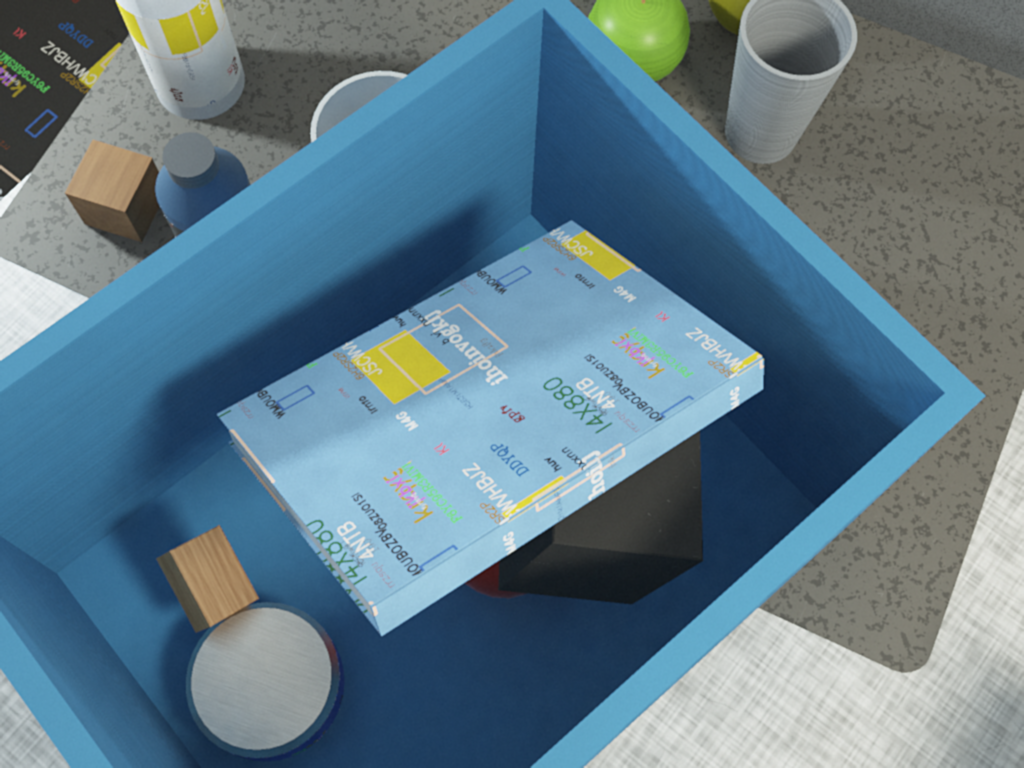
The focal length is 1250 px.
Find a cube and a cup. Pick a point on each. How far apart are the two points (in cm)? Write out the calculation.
Cube: pixel (115, 190), depth ~ 79.5 cm
Cup: pixel (774, 95), depth ~ 77.1 cm
Gap in the image plane ~ 41.7 cm
Depth gap = 79.5 - 77.1 = 2.4 cm
Total distance = sqrt(gap in the image plane**2 + depth gap**2) = sqrt(41.7**2 + 2.4**2) = 41.8 cm
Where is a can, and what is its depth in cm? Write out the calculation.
Location: (265, 682)
Edge pixels: (197, 723), (333, 643)
Size in the image = sqrt((333 - 197)**2 + (723 - 643)**2) = 158 px
Actual size ~ 8.4 cm
Depth = focal length * actual size / size in the image = 1250 * 8.4 / 158 = 66.5 cm
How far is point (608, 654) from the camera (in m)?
0.734
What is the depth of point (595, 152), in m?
0.695
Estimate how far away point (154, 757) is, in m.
0.599
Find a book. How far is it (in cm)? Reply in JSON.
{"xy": [485, 417], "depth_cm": 57.5}
